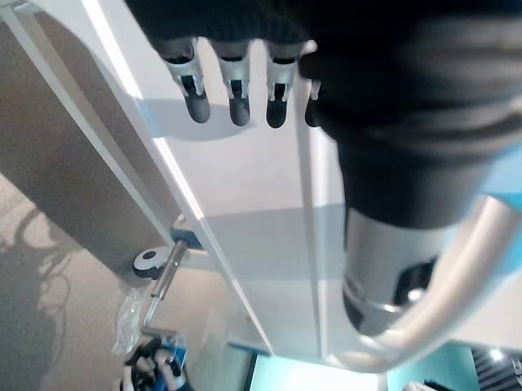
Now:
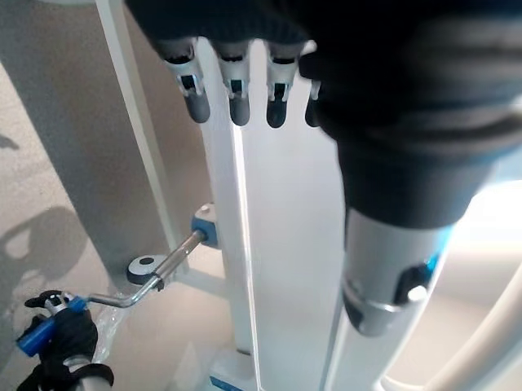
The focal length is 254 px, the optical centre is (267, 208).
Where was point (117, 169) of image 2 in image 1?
[91, 179]
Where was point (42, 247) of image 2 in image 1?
[47, 271]
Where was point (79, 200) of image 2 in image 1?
[65, 220]
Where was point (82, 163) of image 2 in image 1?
[55, 185]
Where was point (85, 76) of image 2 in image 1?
[26, 97]
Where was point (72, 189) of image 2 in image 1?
[55, 212]
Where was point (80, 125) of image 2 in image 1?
[39, 149]
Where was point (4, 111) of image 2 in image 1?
out of view
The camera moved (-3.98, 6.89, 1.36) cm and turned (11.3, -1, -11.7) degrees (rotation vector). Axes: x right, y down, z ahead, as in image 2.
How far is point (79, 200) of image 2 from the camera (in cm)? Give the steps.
Same point in image 1: (65, 220)
Lens distortion: small
Corrected for the turn = (65, 220) rotated by (-11.3, 1, 11.7) degrees = (66, 229)
Disparity in y = 229 - 200 = 29 px
Pixels from centre = 229 - 208 = 21 px
Depth = (focal length * move down - pixels from centre * move ahead) / disparity = (254 * 6.89 - 21 * 1.36) / 29 = (1750.06 - 28.56) / 29 = 1721.5 / 29 = 59.4 cm
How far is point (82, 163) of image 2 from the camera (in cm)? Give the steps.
Same point in image 1: (55, 185)
Lens distortion: small
Corrected for the turn = (55, 185) rotated by (-11.3, 1, 11.7) degrees = (69, 194)
Disparity in y = 194 - 163 = 31 px
Pixels from centre = 194 - 208 = -14 px
Depth = (focal length * move down - pixels from centre * move ahead) / disparity = (254 * 6.89 - (-14) * 1.36) / 31 = (1750.06 - (-19.04)) / 31 = 1769.1 / 31 = 57.1 cm
